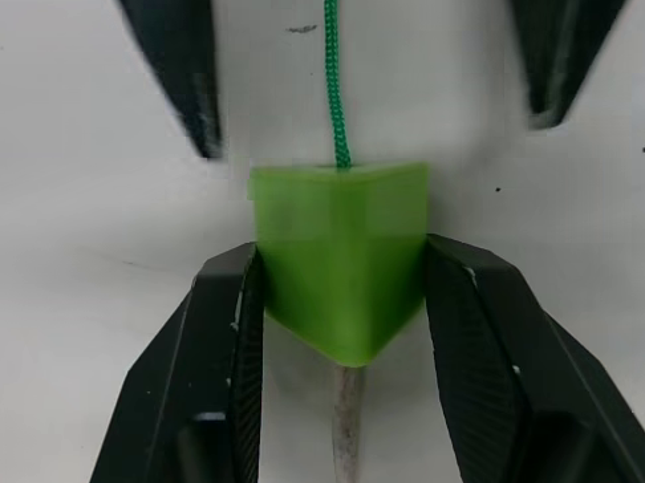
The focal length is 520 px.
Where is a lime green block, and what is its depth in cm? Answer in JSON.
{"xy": [339, 258], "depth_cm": 8.1}
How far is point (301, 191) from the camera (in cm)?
8.5
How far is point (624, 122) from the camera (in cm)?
9.8
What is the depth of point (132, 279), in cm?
10.1
